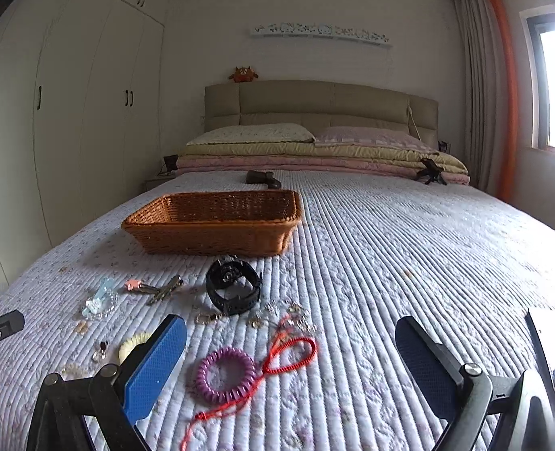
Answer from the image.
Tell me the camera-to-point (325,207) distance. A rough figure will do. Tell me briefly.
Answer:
Maybe 24 inches.
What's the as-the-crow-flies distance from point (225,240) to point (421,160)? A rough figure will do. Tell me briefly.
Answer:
Somewhere around 49 inches.
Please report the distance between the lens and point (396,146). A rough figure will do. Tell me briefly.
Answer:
That's 49 inches.
